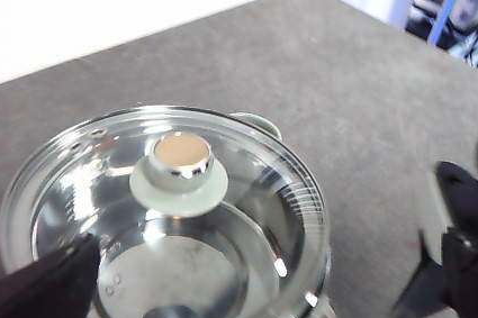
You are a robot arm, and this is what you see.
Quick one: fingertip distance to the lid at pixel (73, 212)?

33.5 cm

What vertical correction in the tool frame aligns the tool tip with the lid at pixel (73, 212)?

13.0 cm down

